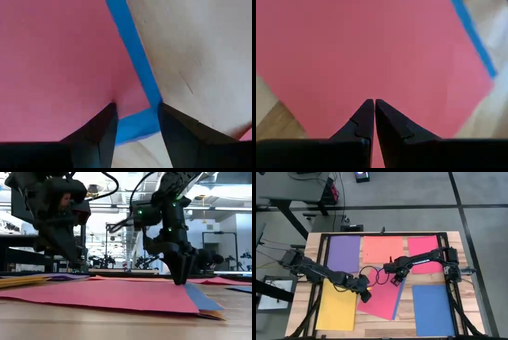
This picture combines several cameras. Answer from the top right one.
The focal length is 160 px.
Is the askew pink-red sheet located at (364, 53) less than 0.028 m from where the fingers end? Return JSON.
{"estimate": false}

